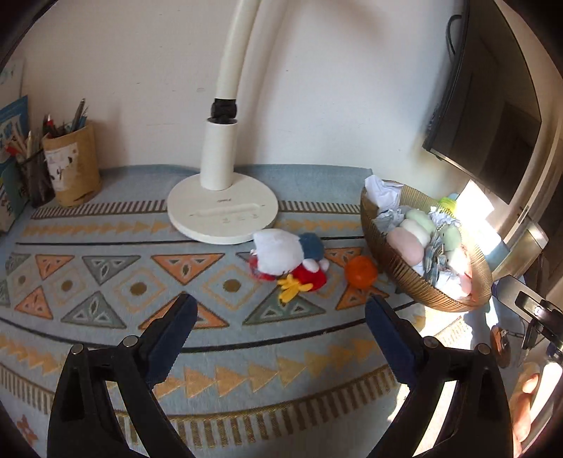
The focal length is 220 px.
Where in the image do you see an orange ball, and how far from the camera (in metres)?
(361, 272), 0.234 metres

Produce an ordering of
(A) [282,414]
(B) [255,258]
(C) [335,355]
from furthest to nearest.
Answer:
(B) [255,258] > (C) [335,355] > (A) [282,414]

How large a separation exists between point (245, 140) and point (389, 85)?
30.6 cm

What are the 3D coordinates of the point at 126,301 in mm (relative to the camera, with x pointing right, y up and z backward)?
(-151, -65, -168)

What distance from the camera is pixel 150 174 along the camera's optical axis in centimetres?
31.9

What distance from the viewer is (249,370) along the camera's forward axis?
0.511 feet

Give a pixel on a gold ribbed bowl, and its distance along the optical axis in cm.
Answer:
[398, 271], 20.7 cm

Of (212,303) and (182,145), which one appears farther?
(182,145)

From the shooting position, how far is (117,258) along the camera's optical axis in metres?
0.197

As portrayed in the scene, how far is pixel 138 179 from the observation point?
306mm

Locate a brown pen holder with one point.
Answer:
(72, 164)

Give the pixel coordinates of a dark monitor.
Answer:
(482, 106)

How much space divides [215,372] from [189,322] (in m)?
0.086

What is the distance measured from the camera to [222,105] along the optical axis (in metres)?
0.231

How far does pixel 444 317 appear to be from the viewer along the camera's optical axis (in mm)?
236

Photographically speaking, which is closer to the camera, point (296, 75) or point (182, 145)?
point (296, 75)

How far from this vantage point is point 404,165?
0.458 meters

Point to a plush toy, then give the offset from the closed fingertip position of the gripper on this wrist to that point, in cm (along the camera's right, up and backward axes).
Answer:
[289, 261], offset (1.0, 0.8, -9.0)

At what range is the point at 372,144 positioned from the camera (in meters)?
0.401

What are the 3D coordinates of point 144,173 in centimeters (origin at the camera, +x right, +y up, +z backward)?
(-23.6, 10.9, -31.6)

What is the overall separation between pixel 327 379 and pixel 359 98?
0.430 m

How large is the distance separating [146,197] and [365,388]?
370 millimetres
